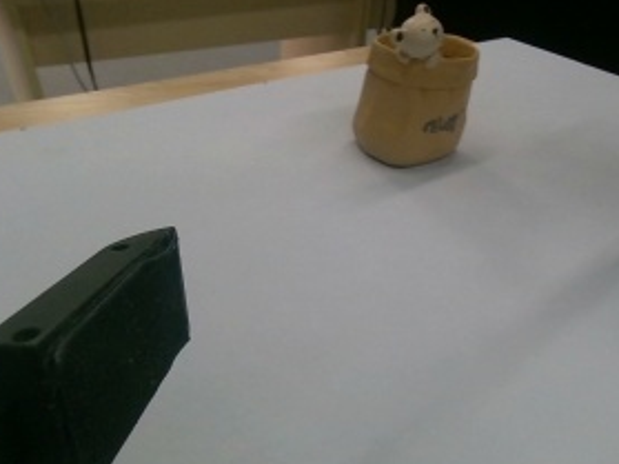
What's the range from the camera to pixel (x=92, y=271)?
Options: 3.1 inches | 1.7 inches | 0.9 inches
3.1 inches
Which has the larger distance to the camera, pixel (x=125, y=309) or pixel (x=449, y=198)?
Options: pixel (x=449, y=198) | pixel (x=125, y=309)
pixel (x=449, y=198)
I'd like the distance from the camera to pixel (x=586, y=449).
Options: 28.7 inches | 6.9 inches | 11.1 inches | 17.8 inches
6.9 inches
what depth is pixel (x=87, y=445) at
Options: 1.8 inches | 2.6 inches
2.6 inches
